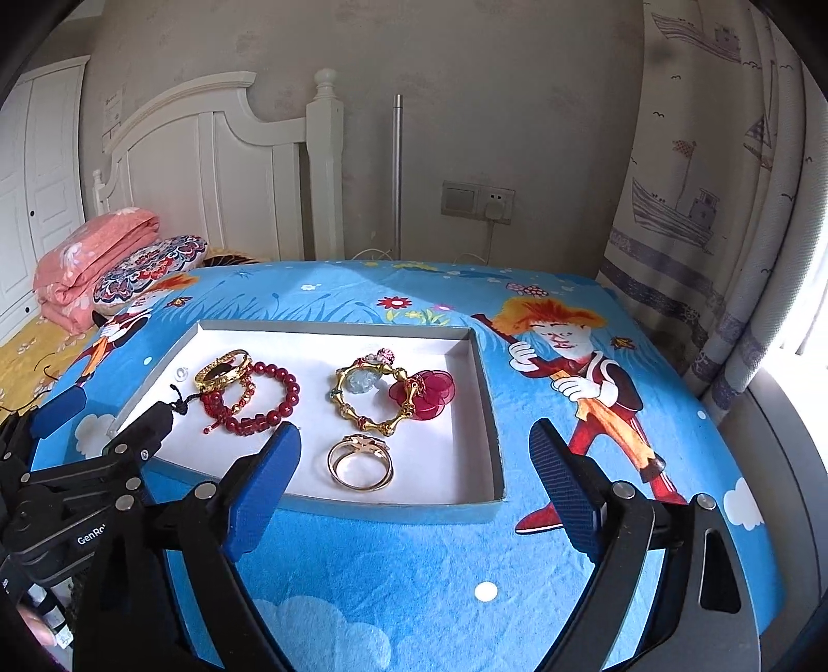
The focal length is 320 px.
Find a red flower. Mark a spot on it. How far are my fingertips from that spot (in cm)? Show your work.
Where the fingertips would meet: pixel (418, 429), depth ≈ 12.9 cm
Red flower: pixel (392, 302), depth ≈ 39.4 cm
Ahead = object depth - fingertip depth = 39.4 - 12.9 = 26.5 cm
Right of the fingertips ≈ -3.1 cm
Down from the fingertips ≈ -8.6 cm
Distance = sqrt(ahead^2 + right^2 + down^2) = sqrt(26.5^2 + (-3.1)^2 + (-8.6)^2) = 28.0 cm
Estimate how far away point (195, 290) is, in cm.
40.2
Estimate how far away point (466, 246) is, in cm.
78.7
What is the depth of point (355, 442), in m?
0.20
